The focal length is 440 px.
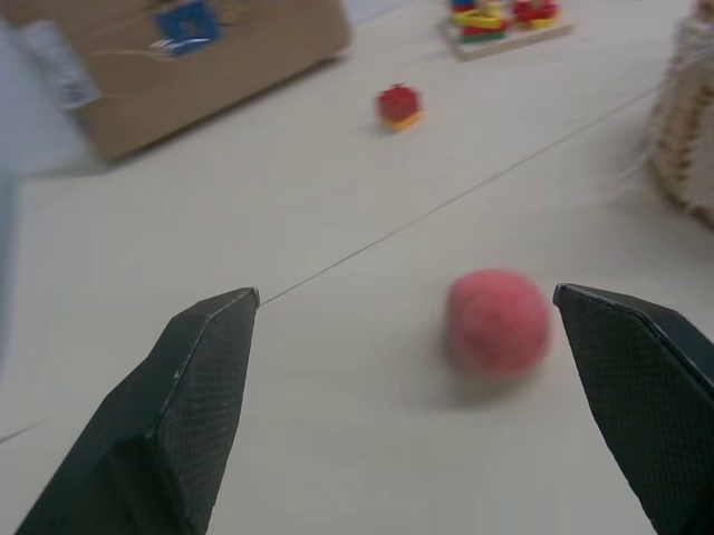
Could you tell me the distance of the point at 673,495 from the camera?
0.06 m

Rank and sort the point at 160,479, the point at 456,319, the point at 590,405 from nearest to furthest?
1. the point at 160,479
2. the point at 590,405
3. the point at 456,319

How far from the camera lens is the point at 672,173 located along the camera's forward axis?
276 mm

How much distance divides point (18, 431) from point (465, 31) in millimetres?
576

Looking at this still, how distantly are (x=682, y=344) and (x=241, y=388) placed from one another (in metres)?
0.08

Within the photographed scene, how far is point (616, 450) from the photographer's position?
3.08 inches

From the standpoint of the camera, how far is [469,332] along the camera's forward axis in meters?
0.20

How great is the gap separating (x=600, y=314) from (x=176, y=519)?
80 millimetres

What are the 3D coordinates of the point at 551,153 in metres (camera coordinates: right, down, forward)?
(0.160, -0.095, 0.360)

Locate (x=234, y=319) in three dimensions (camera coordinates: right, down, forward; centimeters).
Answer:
(-2.4, 1.0, 8.6)

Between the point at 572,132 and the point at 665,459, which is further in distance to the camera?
the point at 572,132

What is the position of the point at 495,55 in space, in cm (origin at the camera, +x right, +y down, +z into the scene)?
(16.0, -24.7, 50.4)

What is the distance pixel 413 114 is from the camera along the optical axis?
42.4 cm

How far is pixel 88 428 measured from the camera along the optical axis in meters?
0.06

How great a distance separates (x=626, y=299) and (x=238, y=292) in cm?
7.7

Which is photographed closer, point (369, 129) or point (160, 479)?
point (160, 479)

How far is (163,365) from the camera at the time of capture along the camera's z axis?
0.06m

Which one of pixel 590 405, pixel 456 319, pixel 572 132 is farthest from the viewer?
pixel 572 132

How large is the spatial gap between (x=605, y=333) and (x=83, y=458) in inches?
3.40

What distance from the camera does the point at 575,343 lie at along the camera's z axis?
3.75 inches

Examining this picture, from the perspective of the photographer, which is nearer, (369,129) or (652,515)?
(652,515)

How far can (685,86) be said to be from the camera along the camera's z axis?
247mm
